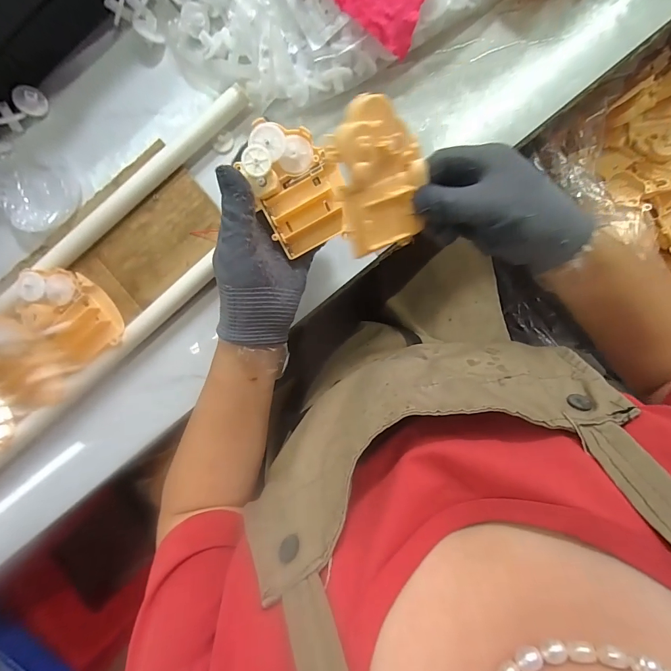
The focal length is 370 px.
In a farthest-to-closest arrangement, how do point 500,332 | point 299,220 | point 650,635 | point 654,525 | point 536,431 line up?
point 500,332, point 299,220, point 536,431, point 654,525, point 650,635

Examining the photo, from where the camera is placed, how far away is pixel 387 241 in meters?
0.268

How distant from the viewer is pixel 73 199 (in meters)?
0.377

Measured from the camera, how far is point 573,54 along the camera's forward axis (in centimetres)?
35.7

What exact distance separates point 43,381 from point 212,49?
36.3cm

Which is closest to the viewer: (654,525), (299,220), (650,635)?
(650,635)

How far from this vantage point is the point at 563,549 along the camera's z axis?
0.556 feet

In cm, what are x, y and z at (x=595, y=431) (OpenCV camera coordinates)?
(13.8, 5.1, 19.5)

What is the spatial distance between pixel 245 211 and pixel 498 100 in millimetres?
292

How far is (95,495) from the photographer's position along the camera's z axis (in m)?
0.746

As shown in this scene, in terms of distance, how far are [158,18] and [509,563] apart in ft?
1.778

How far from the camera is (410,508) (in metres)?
0.193

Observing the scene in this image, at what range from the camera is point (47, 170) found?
1.244ft

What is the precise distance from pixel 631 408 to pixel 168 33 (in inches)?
19.90

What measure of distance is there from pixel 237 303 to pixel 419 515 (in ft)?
0.594

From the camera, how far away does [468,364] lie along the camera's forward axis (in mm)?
257

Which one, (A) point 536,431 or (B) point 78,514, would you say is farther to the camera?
(B) point 78,514

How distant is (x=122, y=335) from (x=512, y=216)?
1.146 ft

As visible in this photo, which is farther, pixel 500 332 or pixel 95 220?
pixel 500 332

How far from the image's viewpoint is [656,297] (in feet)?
0.890

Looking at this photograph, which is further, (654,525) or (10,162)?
(10,162)

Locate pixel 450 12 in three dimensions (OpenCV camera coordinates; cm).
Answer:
(10.5, -29.5, 33.4)

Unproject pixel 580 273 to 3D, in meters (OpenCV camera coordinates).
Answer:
(0.174, -0.044, 0.261)
